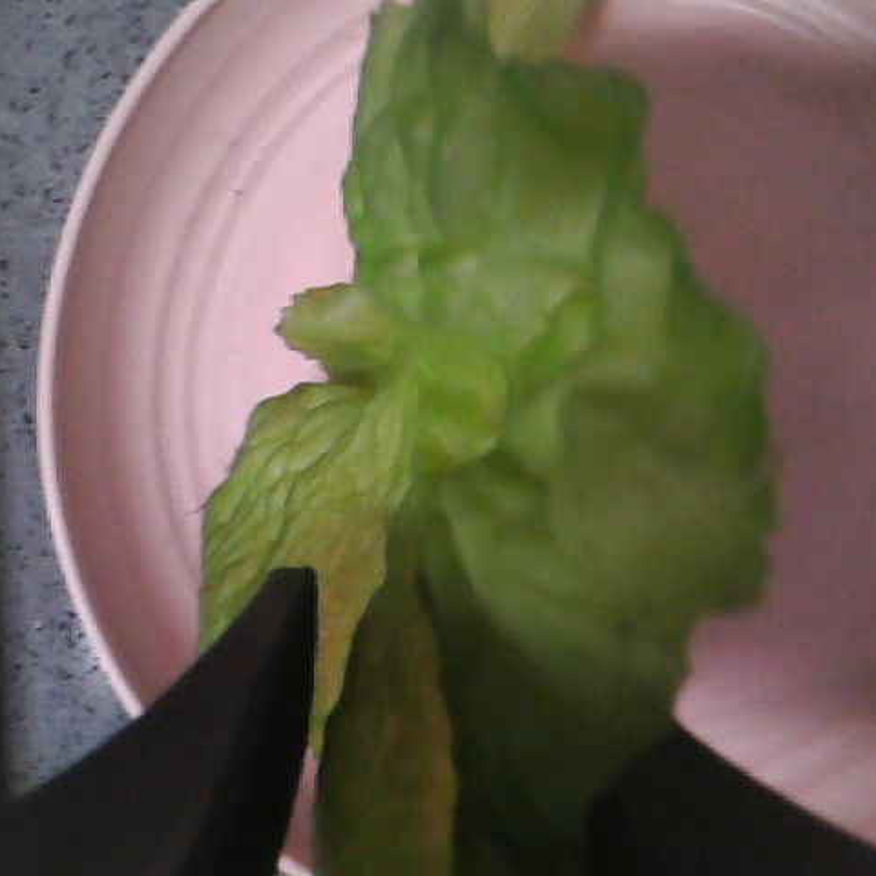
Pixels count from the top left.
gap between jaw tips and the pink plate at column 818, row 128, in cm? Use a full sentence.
The pink plate at column 818, row 128 lies roughly 11.5 centimeters from the fingertips.

